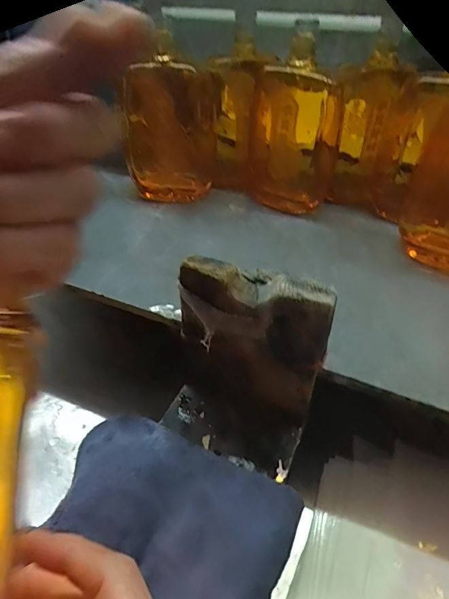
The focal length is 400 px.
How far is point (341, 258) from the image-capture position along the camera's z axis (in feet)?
1.48

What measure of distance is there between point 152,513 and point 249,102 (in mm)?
449

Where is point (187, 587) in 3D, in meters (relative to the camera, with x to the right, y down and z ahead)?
(-0.022, 0.168, 0.237)

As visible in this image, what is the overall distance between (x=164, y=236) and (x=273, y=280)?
22.7 centimetres

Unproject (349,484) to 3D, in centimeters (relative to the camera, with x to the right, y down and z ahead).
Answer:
(11.8, 17.5, 38.2)

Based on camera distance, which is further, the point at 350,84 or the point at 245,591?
the point at 350,84

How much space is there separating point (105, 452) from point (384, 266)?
339 mm

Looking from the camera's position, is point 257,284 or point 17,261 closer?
point 17,261

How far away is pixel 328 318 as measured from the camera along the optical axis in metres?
0.28

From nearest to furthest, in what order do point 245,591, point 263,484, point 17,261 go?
point 17,261 < point 245,591 < point 263,484

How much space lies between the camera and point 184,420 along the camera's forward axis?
14.38 inches

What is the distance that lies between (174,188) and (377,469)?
41.1 centimetres

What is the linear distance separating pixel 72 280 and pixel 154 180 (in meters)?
0.20

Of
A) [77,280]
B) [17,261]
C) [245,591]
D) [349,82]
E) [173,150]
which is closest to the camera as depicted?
[17,261]

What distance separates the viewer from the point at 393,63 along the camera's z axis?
443mm

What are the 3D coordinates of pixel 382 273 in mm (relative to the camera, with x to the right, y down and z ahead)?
(172, -28, 440)

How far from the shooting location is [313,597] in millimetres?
314

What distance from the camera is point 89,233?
399 mm

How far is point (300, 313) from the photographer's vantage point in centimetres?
28.5

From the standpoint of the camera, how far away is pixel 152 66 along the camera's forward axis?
0.43m

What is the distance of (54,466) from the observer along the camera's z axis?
15.98 inches

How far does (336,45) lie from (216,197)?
0.37 meters

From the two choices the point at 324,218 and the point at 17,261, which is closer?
the point at 17,261
